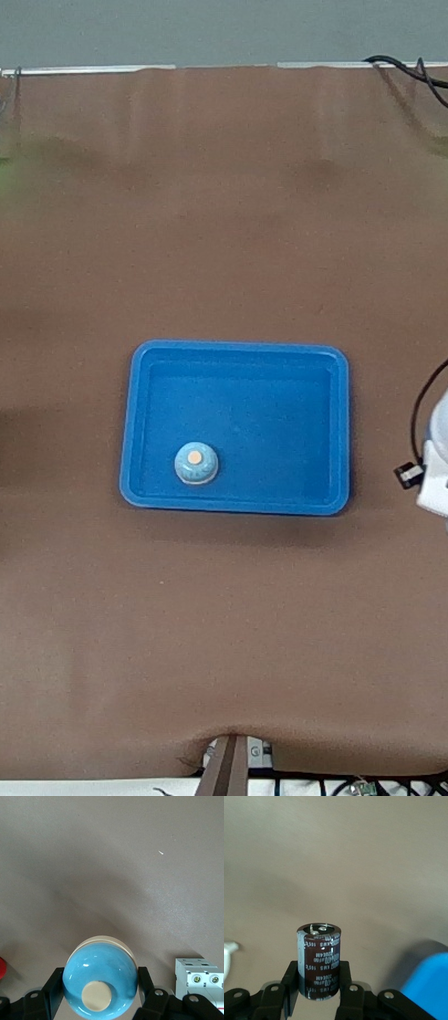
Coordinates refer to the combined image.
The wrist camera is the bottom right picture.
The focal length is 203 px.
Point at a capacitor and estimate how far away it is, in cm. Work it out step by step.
Location: (319, 960)
Endpoints: (318, 922), (318, 1000)
Apparent span = 1000 - 922 = 78 px
Actual span ≈ 5.2 cm
Distance from the camera = focal length × actual span / apparent span = 203 × 5.2 / 78 = 13.5 cm
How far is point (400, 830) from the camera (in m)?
0.248
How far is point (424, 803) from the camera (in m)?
0.238
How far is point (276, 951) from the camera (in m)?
0.304
